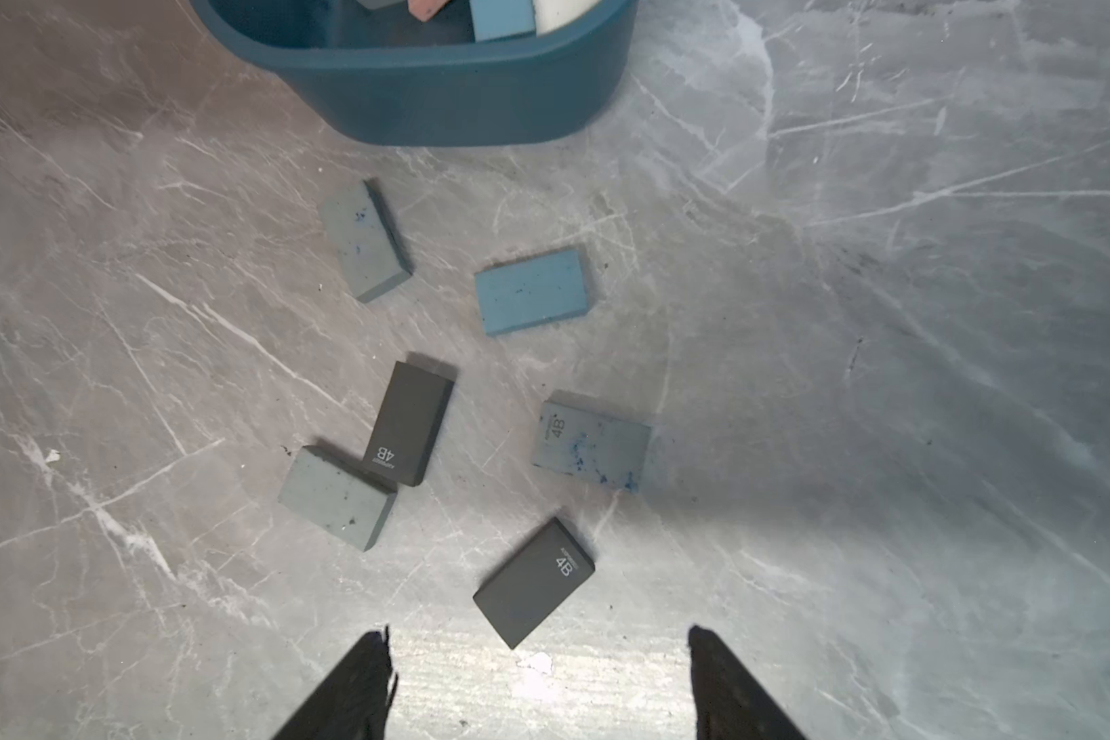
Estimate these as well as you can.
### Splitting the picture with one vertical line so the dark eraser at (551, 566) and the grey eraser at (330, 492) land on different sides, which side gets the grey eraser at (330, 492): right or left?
left

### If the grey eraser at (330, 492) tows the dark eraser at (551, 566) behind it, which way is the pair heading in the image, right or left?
left

